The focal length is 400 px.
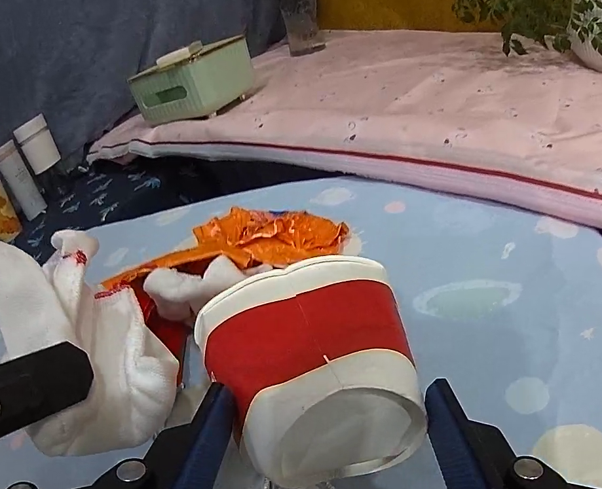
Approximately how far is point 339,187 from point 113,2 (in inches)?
32.68

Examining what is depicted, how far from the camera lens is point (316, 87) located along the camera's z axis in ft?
2.104

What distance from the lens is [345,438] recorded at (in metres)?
0.105

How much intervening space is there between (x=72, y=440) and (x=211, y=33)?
1126 millimetres

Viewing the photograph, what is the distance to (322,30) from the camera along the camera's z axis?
110.7 cm

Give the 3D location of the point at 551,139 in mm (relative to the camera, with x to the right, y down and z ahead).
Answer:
(231, -106, 322)

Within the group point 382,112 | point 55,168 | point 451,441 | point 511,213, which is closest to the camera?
point 451,441

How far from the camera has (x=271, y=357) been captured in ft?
0.396

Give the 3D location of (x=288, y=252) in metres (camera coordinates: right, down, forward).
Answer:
(-0.009, 0.006, 0.303)

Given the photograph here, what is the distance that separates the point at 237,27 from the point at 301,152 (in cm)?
82.0

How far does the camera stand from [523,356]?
201 millimetres

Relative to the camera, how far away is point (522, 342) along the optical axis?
0.208 metres

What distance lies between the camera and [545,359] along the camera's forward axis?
194mm

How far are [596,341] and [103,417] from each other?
0.253m

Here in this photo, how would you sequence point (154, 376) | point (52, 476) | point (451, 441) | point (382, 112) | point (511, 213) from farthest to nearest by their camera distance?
point (382, 112), point (511, 213), point (52, 476), point (154, 376), point (451, 441)

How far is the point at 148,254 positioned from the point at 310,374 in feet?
1.152

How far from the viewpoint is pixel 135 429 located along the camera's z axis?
0.409ft

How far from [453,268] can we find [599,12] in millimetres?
515

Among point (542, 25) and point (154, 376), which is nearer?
point (154, 376)

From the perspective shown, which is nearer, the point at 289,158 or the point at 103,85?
the point at 289,158

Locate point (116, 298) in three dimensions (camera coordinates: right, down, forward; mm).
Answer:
(-72, 19, 145)

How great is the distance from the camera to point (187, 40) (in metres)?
0.968

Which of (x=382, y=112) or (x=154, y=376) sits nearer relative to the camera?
(x=154, y=376)
